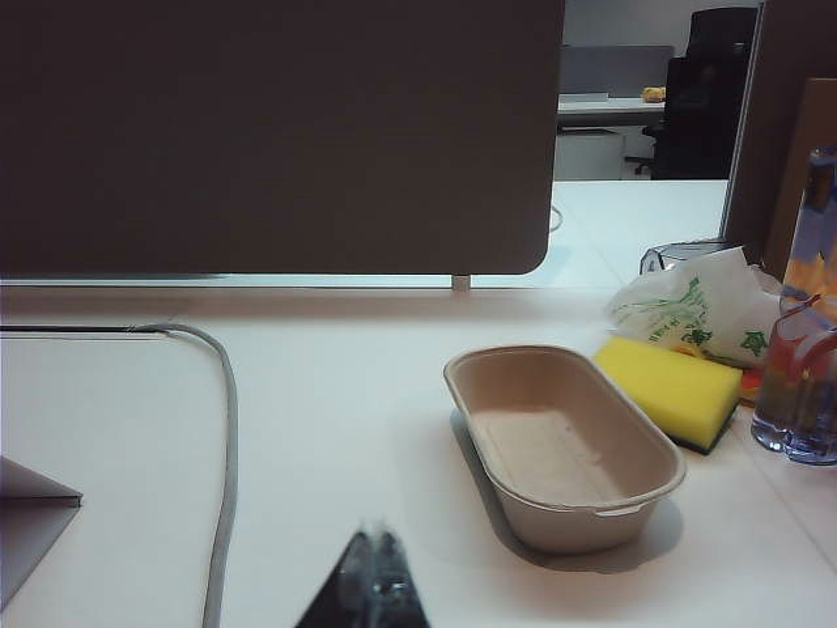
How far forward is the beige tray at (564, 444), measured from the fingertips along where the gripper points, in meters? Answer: 0.249 m more.
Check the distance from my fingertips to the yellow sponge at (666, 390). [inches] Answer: The fingertips are 14.8 in from the yellow sponge at (666, 390).
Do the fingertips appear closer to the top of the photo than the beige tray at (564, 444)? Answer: No.
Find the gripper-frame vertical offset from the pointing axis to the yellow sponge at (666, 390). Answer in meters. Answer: The gripper's vertical error to the yellow sponge at (666, 390), expressed in its own frame, is 0.188 m down.
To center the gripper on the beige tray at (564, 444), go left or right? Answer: Right, that's it.
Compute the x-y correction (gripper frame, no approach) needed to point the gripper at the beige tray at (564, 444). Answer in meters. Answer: To line the gripper up with the beige tray at (564, 444) in its own frame, it should move 0.101 m right and 0.217 m down.
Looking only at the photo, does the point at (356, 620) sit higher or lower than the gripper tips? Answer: In the photo, the point at (356, 620) appears lower than the gripper tips.
